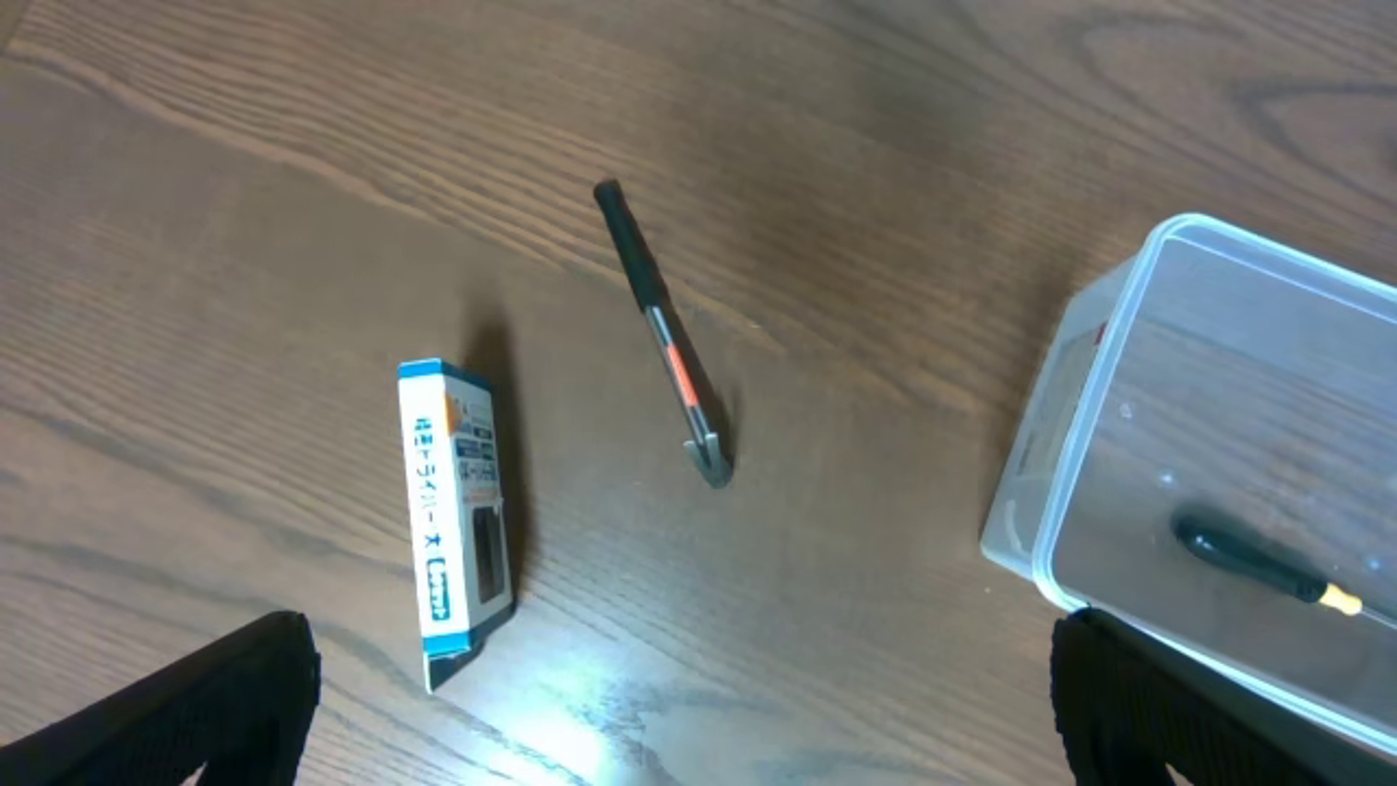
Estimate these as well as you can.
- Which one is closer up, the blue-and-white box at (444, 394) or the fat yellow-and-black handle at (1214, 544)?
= blue-and-white box
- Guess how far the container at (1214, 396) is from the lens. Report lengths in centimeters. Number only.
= 40.3
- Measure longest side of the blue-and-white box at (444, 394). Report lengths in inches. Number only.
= 5.2
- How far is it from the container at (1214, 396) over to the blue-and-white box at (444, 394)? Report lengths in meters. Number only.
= 0.420
